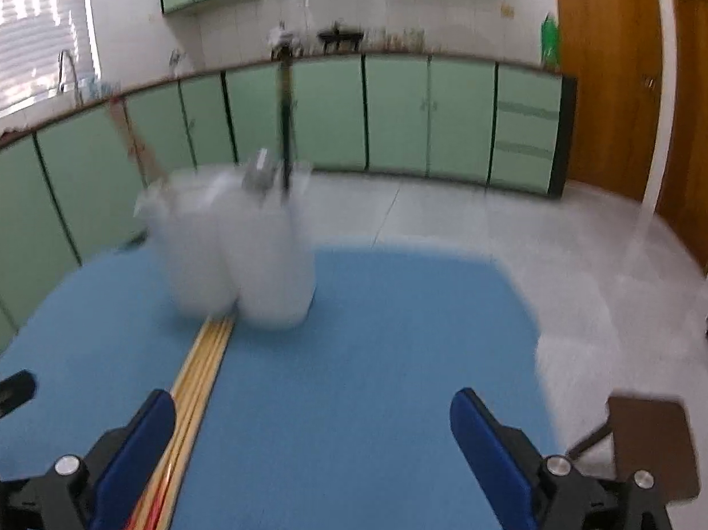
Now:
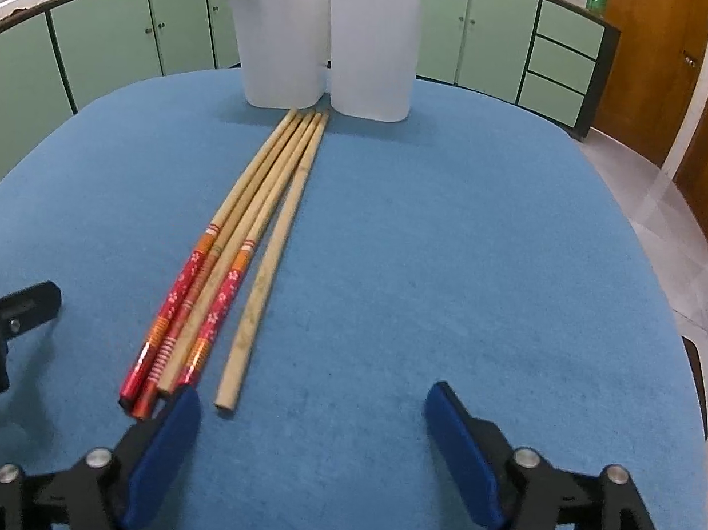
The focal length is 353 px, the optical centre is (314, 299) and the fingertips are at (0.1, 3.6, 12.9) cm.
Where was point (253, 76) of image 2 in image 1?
[174, 290]
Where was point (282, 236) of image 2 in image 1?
[183, 467]
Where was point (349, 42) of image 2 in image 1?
[239, 269]
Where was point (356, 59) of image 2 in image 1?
[247, 282]
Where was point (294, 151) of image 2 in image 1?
[199, 380]
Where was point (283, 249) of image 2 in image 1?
[182, 480]
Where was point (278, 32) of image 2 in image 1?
[181, 258]
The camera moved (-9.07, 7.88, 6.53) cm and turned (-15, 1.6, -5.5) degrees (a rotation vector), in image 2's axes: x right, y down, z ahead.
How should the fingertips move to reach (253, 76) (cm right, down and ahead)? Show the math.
In image 1: (174, 290)
Lens distortion: too large to triangulate
Depth ≈ 24.6 cm
Right of the camera ≈ -5.0 cm
Down from the camera ≈ -18.5 cm
From the fingertips = (right, down, depth) - fingertips = (-5.0, -18.5, 24.6) - (0.1, 3.6, 12.9) = (-5.1, -22.1, 11.7) cm
Between the fingers? no
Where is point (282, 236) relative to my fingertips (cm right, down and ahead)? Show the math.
In image 1: (183, 467)
Lens distortion: too large to triangulate
Depth ≈ 16.5 cm
Right of the camera = (x - centre x) × depth / focal length = (282 - 314) × 16.5 / 353 = -1.5 cm
Down from the camera = (y - centre y) × depth / focal length = (236 - 299) × 16.5 / 353 = -2.9 cm
From the fingertips = (right, down, depth) - fingertips = (-1.5, -2.9, 16.5) - (0.1, 3.6, 12.9) = (-1.6, -6.5, 3.6) cm
Between the fingers? no
